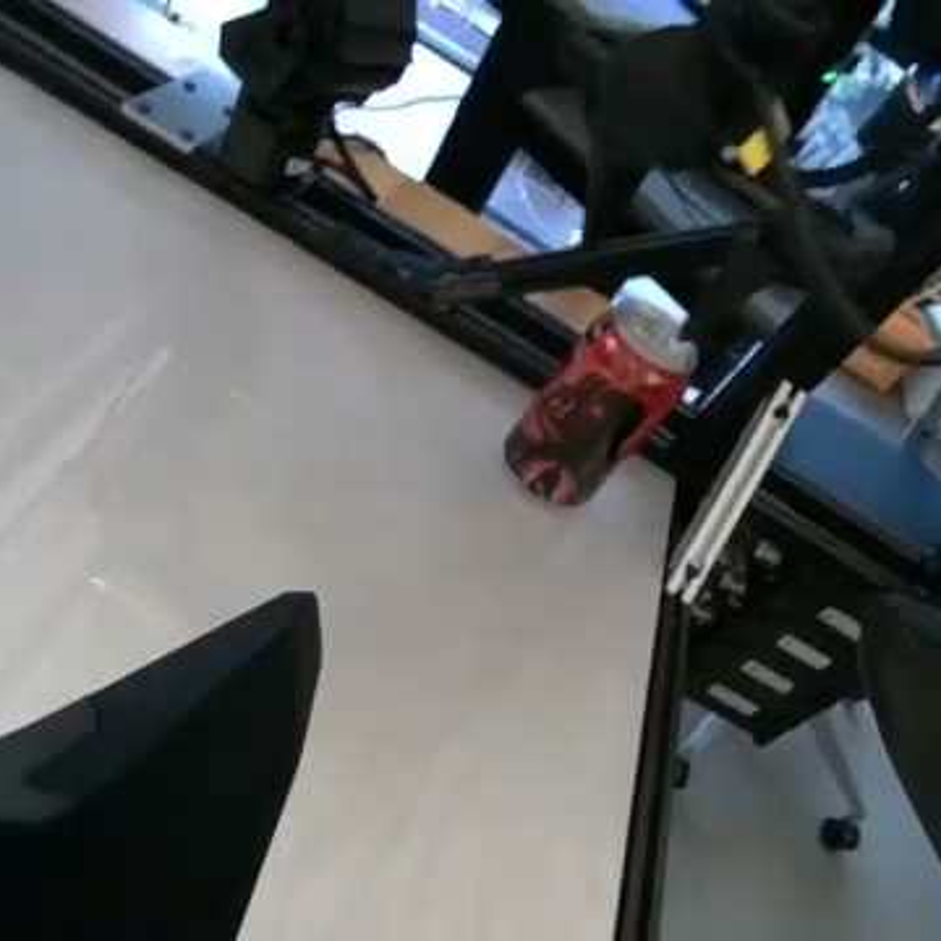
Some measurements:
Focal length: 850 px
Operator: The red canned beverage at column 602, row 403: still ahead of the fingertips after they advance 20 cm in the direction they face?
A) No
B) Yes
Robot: B
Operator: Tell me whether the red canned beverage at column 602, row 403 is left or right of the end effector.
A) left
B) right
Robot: B
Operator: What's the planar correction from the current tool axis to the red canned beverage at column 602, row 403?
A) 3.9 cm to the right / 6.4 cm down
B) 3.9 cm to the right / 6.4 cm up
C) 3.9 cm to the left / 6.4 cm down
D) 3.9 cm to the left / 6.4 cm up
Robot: A
